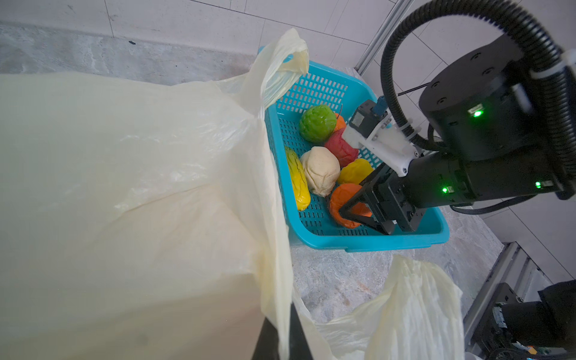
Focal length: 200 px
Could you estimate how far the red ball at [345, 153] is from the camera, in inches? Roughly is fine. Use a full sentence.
Along the camera's viewing axis, the red ball at [345, 153] is 17 inches out.
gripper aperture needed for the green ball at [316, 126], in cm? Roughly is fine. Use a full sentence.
In reality, the green ball at [316, 126] is 8 centimeters wide.
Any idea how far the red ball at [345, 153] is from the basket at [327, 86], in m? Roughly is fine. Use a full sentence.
The 3D distance between the red ball at [345, 153] and the basket at [327, 86] comes to 0.16 meters.
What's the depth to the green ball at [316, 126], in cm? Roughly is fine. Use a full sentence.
The camera is separated from the green ball at [316, 126] by 46 centimeters.
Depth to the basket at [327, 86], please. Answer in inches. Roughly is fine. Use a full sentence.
The basket at [327, 86] sits 19 inches from the camera.
